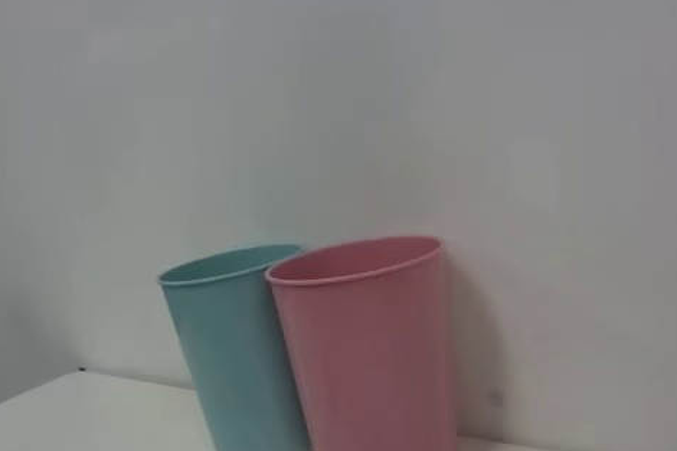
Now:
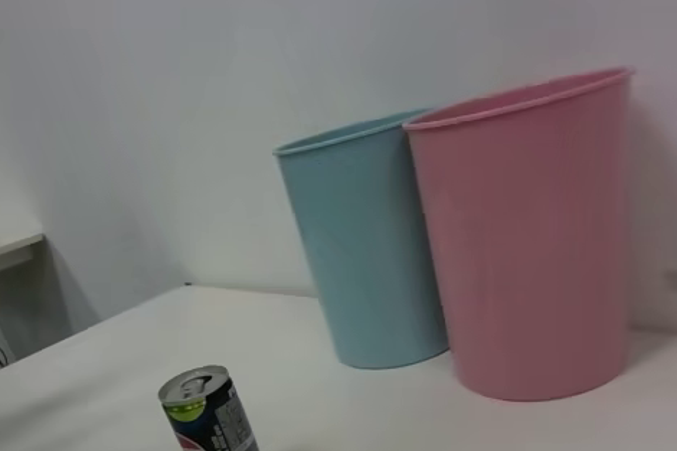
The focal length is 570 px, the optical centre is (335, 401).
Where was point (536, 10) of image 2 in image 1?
[378, 183]
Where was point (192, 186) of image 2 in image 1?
[84, 279]
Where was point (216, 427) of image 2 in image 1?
out of view
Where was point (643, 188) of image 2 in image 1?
[466, 326]
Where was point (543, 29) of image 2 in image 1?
[384, 198]
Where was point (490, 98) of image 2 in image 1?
[344, 246]
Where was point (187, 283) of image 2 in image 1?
[81, 367]
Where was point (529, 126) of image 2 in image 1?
[361, 292]
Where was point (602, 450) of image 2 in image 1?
out of view
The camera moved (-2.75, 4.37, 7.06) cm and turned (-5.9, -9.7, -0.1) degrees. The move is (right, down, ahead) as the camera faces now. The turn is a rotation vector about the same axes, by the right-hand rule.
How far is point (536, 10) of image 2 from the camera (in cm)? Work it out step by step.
In image 1: (378, 183)
Lens distortion: too large to triangulate
Depth by eye ≈ 45.4 cm
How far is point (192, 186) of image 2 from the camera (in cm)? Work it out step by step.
In image 1: (84, 279)
Lens distortion: small
Without the rotation = (84, 279) rotated by (5.9, 9.7, 0.1) degrees = (187, 225)
Disparity in y = 225 − 186 = 39 px
Pixels from centre = 225 − 401 = -176 px
Depth = (focal length × move down − pixels from centre × move ahead) ÷ disparity = (570 × 4.37 − (-176) × 7.06) ÷ 39 = (2490.9 − (-1242.56)) ÷ 39 = 3733.46 ÷ 39 = 95.7 cm
